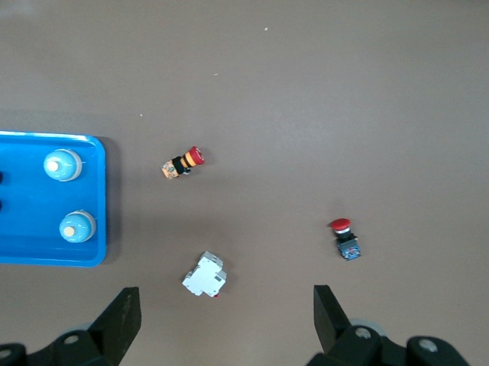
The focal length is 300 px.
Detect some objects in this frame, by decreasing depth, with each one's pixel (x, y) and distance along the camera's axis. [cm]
blue tray: [34, 204]; 60.2 cm
white toy block: [208, 277]; 58.4 cm
blue bottle: [78, 226]; 56.9 cm
blue bottle: [62, 165]; 55.5 cm

